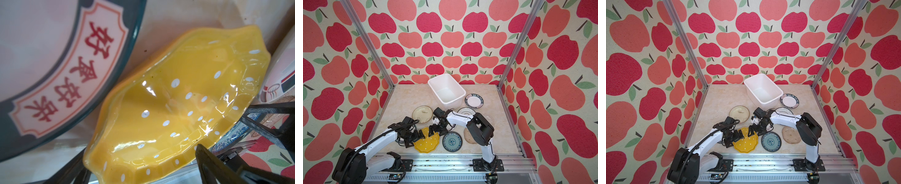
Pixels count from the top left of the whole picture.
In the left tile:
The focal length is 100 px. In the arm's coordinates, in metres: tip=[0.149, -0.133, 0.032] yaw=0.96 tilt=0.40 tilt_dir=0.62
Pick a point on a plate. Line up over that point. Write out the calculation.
Plate: pixel (183, 103)
Spot straight below the gripper: (138, 134)
Gap right in the picture ≈ 0.050 m
Gap up in the picture ≈ 0.024 m
Picture right, in the arm's axes = (cos(yaw), sin(yaw)) = (cos(0.96), sin(0.96)) = (0.574, 0.819)
Picture up, in the arm's axes = (-sin(yaw), cos(yaw)) = (-0.819, 0.574)
Move = gap right × picture right + gap up × picture up = 0.050 × (0.574, 0.819) + 0.024 × (-0.819, 0.574) = (0.009, 0.055) m
Goal = tip + move = (0.149, -0.133) + (0.009, 0.055) = (0.158, -0.078) m
Distance to move = √(0.009² + 0.055²) = 0.056 m
Lined up before the move (within 0.02 m)? 0.056 ≥ 0.02, so no
